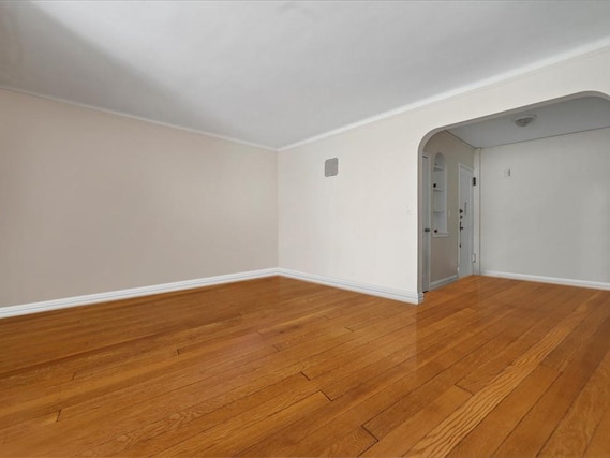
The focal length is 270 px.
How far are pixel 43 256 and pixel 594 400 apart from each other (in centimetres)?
499

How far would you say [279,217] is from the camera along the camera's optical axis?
217 inches

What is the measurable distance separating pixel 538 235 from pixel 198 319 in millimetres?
5730

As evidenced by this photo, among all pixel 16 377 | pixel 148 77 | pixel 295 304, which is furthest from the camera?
pixel 295 304

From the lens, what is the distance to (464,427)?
141cm

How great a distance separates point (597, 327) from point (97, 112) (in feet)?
20.0

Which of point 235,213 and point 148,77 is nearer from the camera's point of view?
point 148,77

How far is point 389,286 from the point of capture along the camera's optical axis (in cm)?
381

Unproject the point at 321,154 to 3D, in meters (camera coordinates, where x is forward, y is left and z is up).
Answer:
(4.74, -0.26, 1.29)

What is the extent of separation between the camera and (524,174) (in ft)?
16.8

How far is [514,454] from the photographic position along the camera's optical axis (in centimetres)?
126

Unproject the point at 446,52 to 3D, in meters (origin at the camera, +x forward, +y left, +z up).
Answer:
(2.45, -1.23, 1.55)

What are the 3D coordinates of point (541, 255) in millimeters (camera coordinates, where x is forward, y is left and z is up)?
(4950, -4102, -468)

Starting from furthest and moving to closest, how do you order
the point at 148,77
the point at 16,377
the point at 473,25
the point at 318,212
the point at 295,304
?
1. the point at 318,212
2. the point at 295,304
3. the point at 148,77
4. the point at 473,25
5. the point at 16,377

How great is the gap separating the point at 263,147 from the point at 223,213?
1.57 m

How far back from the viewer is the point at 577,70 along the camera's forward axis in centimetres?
248

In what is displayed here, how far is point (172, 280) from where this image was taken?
4.05 metres

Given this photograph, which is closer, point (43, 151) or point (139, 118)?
point (43, 151)

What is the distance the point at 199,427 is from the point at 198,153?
3.95 meters

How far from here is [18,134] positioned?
2.89 m

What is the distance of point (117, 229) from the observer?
11.7 ft

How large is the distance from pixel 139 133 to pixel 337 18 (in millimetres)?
3137

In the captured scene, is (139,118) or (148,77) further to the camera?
(139,118)
